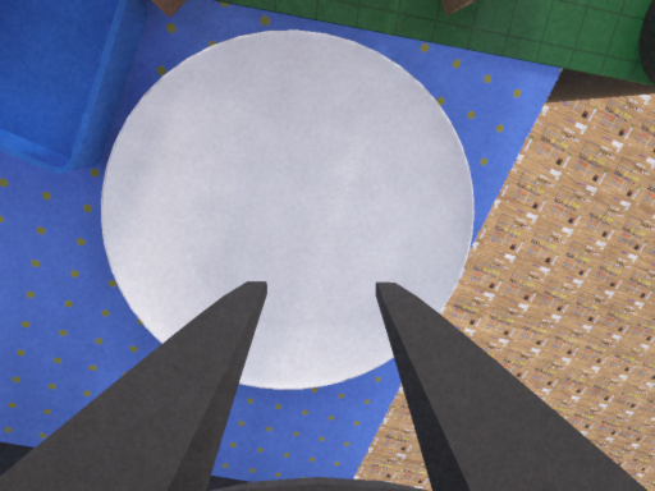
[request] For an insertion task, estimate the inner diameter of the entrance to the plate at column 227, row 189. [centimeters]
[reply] Approximately 27.4 centimetres
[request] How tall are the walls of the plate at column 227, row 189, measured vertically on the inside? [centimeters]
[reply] Approximately 1.8 centimetres
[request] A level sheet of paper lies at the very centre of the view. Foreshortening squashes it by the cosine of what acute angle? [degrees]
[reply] Approximately 20°
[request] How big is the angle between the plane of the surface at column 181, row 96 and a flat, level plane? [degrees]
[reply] Approximately 21°
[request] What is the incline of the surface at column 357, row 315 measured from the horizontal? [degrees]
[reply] Approximately 11°
